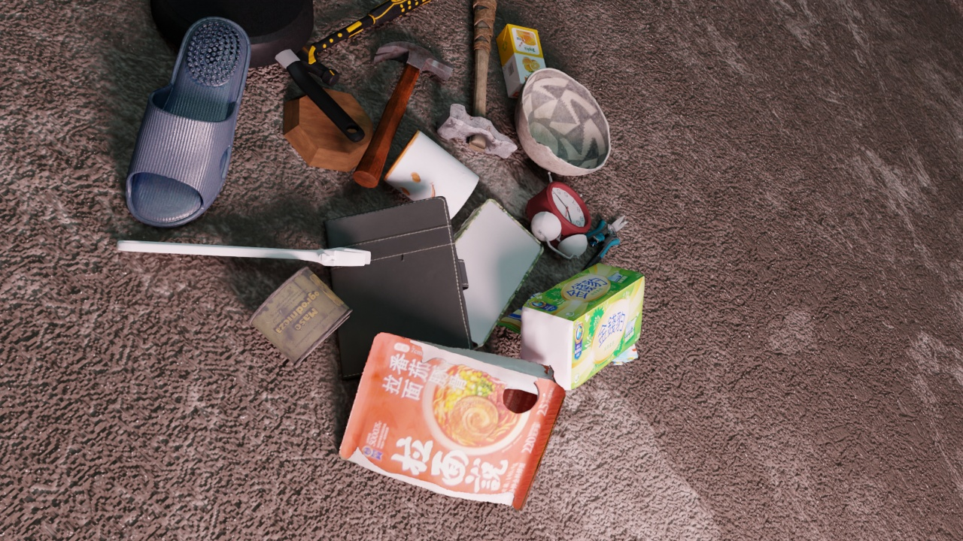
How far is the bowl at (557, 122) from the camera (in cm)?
108.1
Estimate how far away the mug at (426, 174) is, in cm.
93.9
